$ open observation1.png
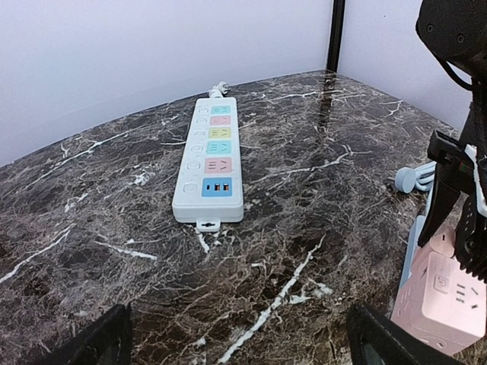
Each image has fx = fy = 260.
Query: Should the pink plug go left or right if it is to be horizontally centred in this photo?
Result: left
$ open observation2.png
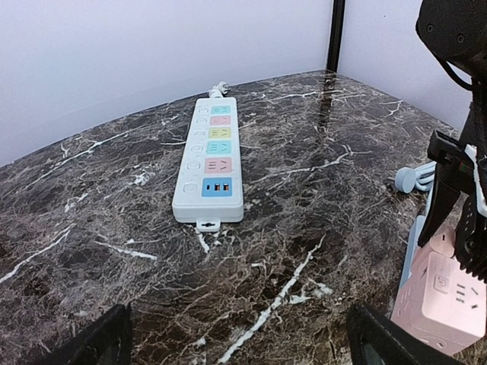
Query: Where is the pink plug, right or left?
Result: right
